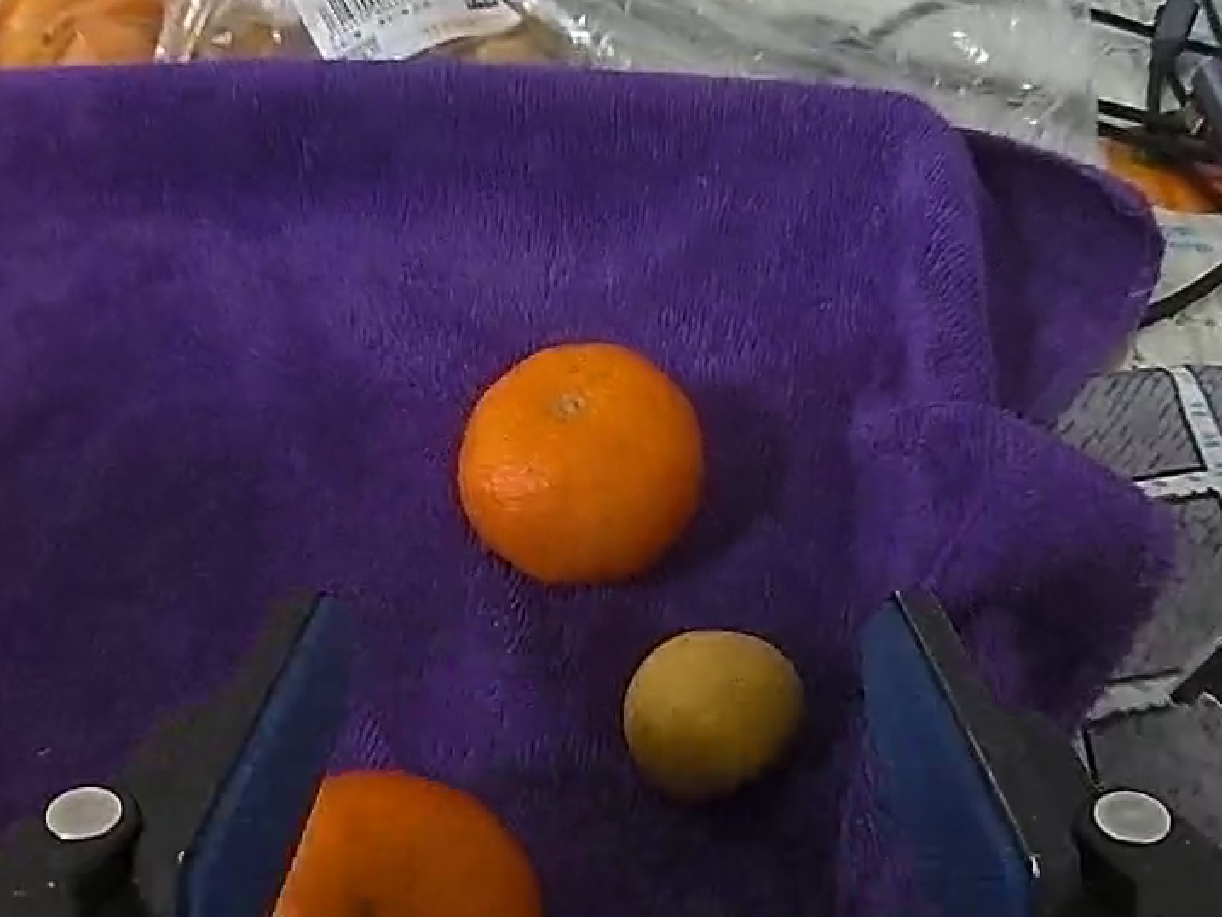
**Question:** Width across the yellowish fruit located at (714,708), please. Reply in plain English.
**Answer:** The yellowish fruit located at (714,708) is approximately 2.5cm in width.

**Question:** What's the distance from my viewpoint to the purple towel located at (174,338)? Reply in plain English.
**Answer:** The purple towel located at (174,338) lies at roughly 21.7cm from the camera.

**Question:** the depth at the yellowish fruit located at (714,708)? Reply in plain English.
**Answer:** Looking through the camera, the yellowish fruit located at (714,708) is about 13.6cm away.

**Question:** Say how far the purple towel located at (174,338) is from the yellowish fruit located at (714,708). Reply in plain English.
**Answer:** The distance from the purple towel located at (174,338) to the yellowish fruit located at (714,708) is 14.5cm.

